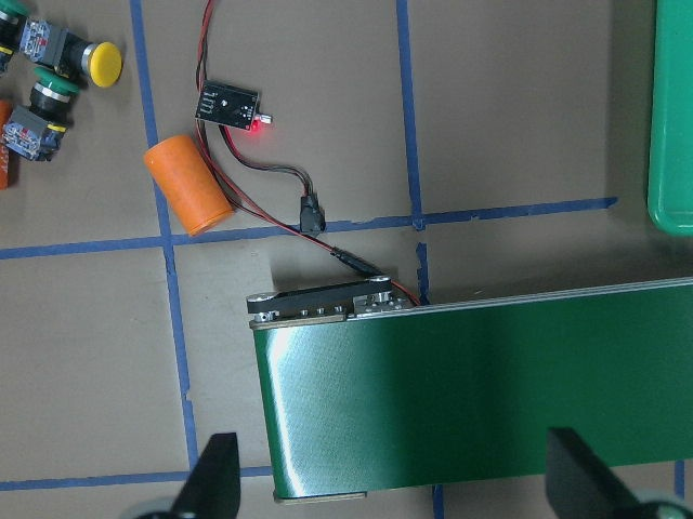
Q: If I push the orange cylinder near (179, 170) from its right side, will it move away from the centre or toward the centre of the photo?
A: Away from the centre
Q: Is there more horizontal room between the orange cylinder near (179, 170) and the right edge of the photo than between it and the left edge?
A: Yes
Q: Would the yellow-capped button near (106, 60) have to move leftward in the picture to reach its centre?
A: No
